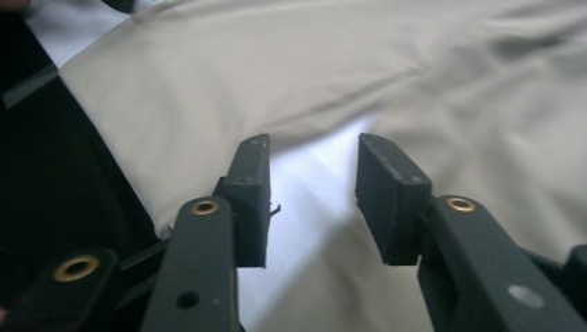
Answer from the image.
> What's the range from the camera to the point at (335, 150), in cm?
Roughly 15.0 centimeters.
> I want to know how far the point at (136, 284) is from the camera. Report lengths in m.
Maybe 0.064 meters.
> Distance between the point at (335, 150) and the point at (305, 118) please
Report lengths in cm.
Close to 2.6 centimeters.
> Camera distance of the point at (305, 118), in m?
Somewhere near 0.162 meters.
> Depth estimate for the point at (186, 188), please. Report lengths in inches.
The camera is 5.6 inches from the point at (186, 188).
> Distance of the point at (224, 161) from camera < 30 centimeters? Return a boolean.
True
